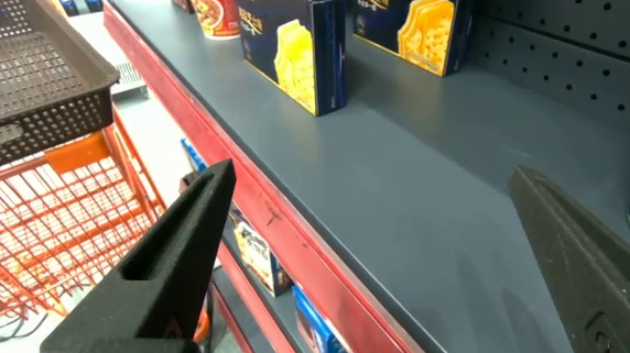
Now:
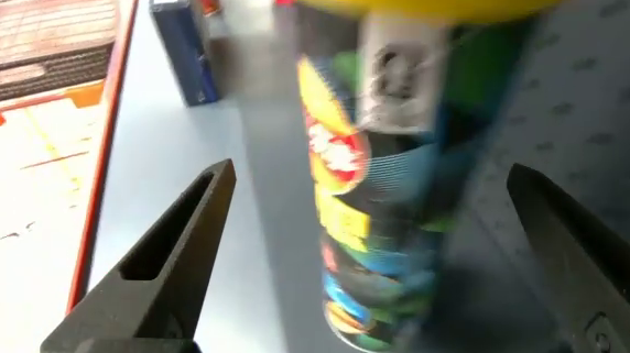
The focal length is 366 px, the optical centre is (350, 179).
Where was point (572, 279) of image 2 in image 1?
on the gripper
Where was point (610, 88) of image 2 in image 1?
out of view
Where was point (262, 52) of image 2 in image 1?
hidden
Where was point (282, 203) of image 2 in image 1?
[487, 158]
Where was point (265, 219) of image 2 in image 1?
[488, 174]
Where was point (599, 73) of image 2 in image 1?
out of view
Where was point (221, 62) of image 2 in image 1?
hidden
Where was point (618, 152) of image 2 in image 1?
out of view
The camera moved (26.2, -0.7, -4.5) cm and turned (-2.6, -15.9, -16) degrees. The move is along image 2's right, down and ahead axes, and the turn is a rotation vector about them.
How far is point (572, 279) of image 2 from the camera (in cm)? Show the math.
Same point in image 1: it moves with the camera, so can't triangulate
Depth by eye ≈ 8.9 cm
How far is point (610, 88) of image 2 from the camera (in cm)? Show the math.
Same point in image 1: out of view, so can't triangulate
Depth by eye ≈ 17.3 cm
